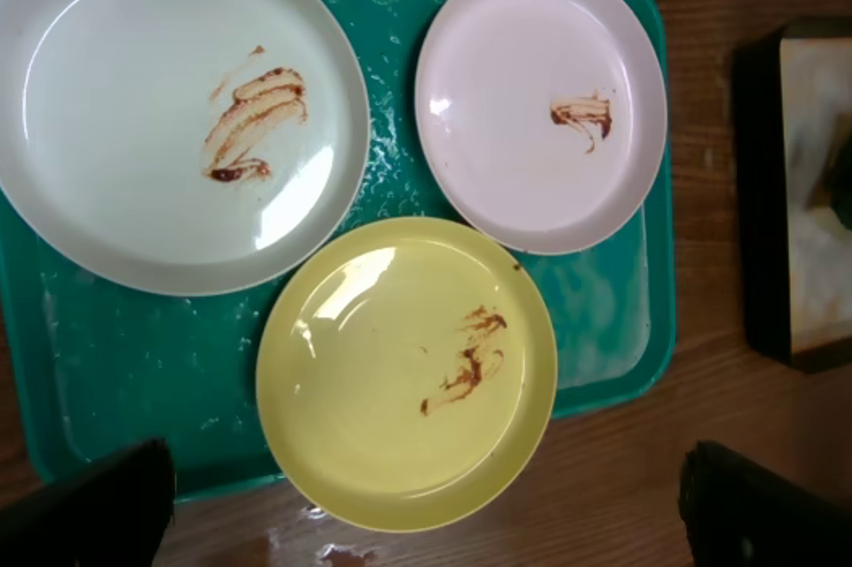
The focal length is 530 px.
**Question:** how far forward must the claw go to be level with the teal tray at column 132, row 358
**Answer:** 16.3 centimetres

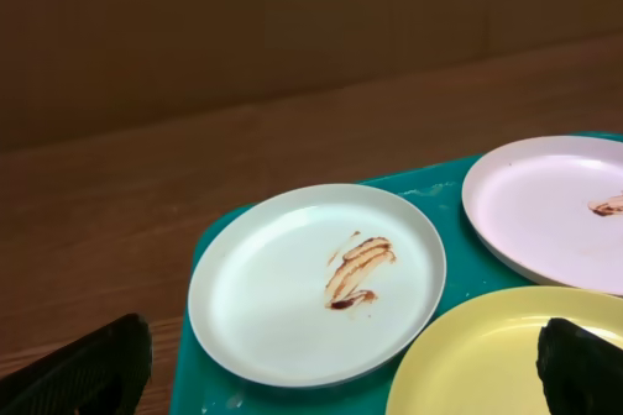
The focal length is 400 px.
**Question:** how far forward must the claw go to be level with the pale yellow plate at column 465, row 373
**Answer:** 8.6 centimetres

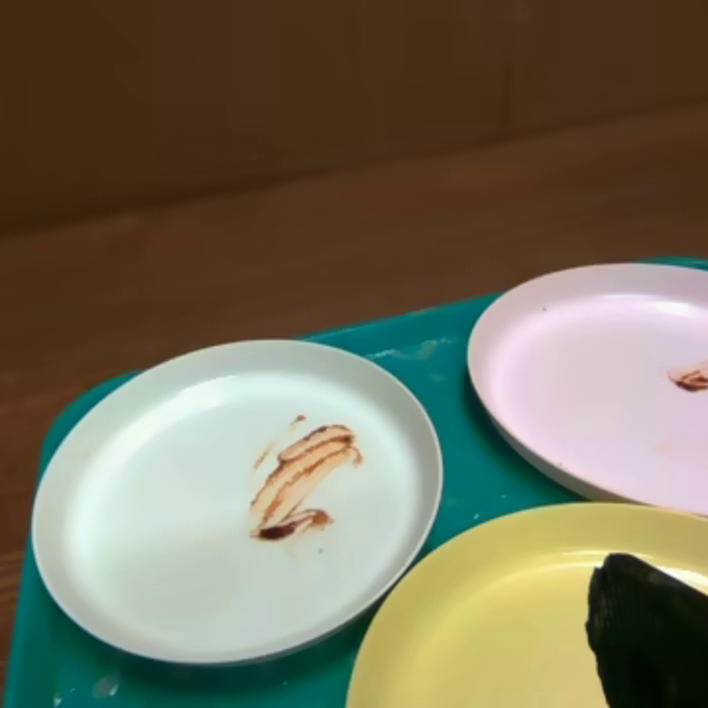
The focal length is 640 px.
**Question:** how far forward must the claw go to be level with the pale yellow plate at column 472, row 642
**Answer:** 8.6 centimetres

